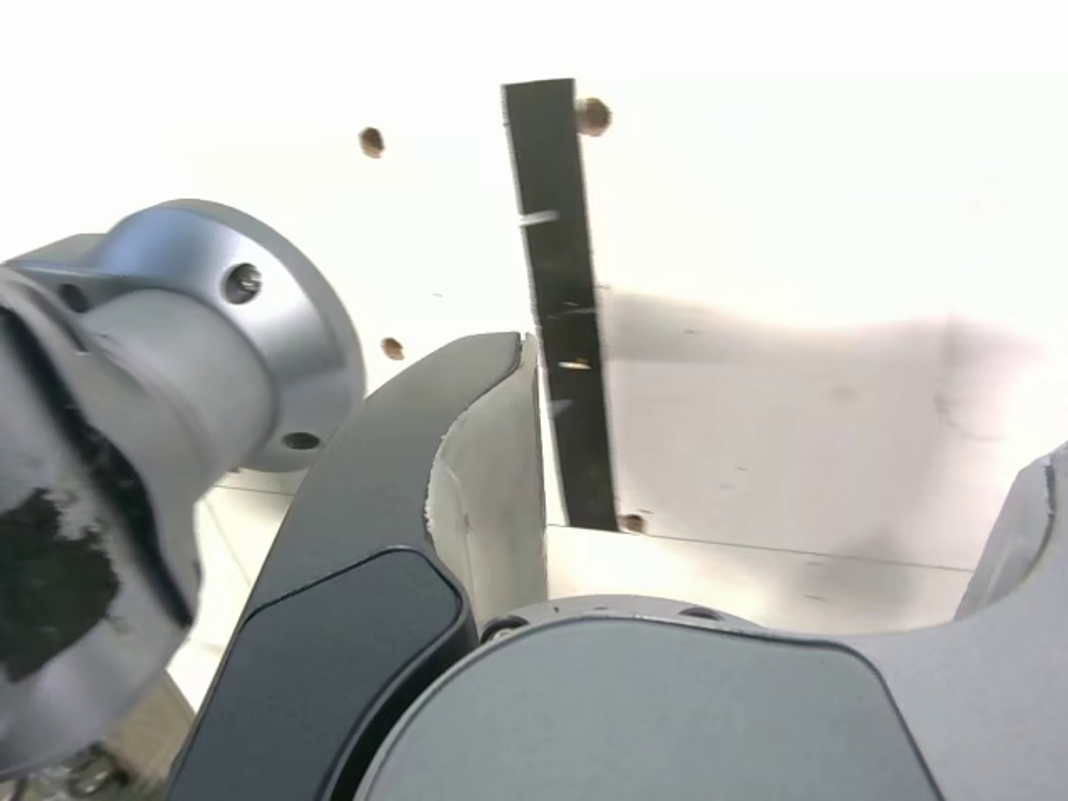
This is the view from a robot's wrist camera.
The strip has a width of 1.9 cm.
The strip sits 19.3 cm from the camera.
